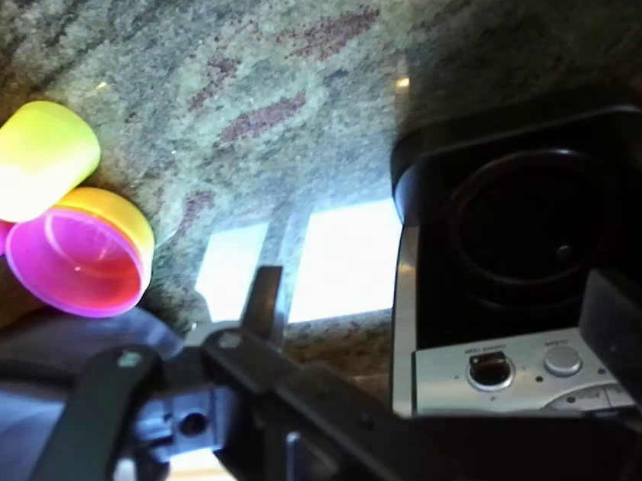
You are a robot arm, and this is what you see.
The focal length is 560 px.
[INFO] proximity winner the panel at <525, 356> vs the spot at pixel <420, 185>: The panel at <525, 356>
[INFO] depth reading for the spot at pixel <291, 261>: 54.8 cm
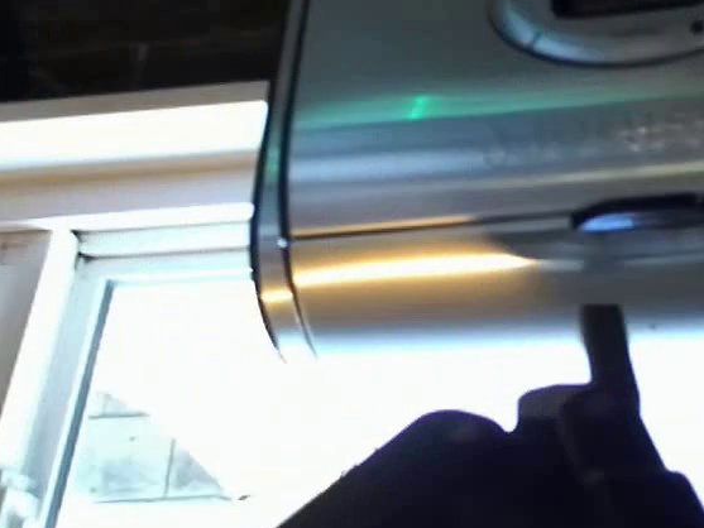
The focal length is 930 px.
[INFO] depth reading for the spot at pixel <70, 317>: 66.2 cm
